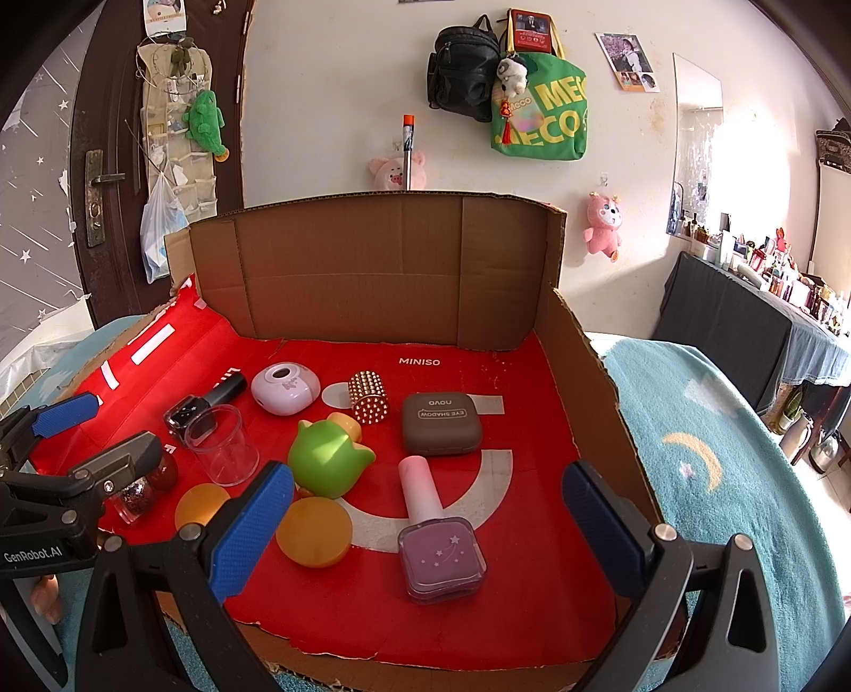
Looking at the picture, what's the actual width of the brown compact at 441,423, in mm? Roughly 47 mm
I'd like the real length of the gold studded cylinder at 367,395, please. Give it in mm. Roughly 37 mm
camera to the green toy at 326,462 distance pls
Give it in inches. Roughly 5.9 in
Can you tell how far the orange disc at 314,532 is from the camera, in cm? Roughly 13.0 cm
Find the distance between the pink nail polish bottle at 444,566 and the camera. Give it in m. Roughly 0.117 m
